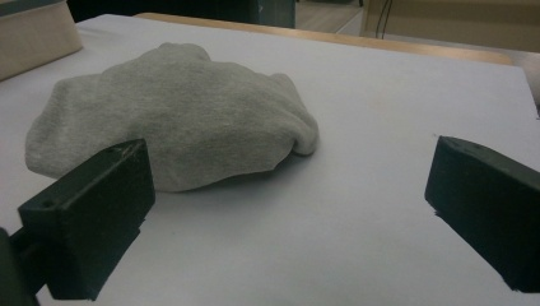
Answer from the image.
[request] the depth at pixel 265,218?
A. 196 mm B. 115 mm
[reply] A
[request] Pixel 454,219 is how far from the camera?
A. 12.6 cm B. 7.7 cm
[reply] B
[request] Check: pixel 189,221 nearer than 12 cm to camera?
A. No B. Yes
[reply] A
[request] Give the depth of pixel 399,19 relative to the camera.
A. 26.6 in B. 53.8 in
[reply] B
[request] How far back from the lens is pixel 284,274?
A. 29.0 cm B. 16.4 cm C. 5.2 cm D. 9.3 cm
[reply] B
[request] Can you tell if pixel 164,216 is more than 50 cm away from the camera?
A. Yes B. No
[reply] B
